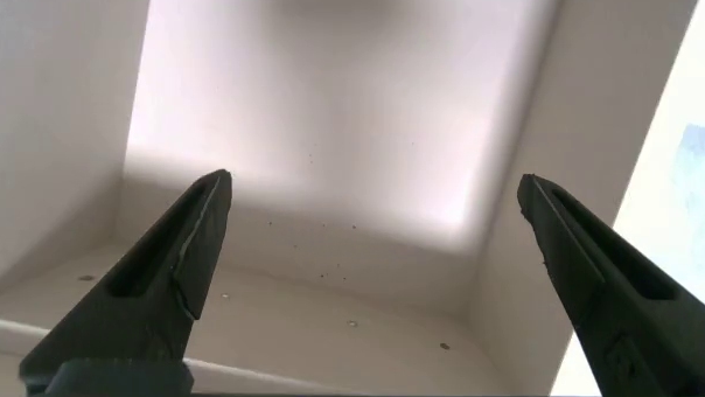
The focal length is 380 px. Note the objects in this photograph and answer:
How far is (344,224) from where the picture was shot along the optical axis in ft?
1.008

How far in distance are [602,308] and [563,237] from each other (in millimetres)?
22

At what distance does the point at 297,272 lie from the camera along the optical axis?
0.318m

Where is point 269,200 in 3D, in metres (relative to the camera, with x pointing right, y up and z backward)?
(-0.065, -0.001, -0.298)

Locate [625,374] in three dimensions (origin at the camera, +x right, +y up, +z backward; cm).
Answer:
(5.9, -3.8, -8.3)

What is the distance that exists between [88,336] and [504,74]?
0.278 meters

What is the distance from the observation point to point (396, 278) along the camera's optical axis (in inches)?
12.85

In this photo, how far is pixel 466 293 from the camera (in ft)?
1.079

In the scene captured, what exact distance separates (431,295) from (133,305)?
0.290 meters

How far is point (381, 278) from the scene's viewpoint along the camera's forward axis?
323 millimetres

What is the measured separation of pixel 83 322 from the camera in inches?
2.72

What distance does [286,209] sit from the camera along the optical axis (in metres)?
0.301

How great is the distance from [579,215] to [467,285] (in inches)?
9.21

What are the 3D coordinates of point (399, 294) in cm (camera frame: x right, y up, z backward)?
(4.0, -8.3, -33.2)

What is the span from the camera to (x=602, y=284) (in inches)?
3.55

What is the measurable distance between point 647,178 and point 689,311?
12.9 cm

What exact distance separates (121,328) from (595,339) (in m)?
0.105

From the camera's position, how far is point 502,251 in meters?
0.285
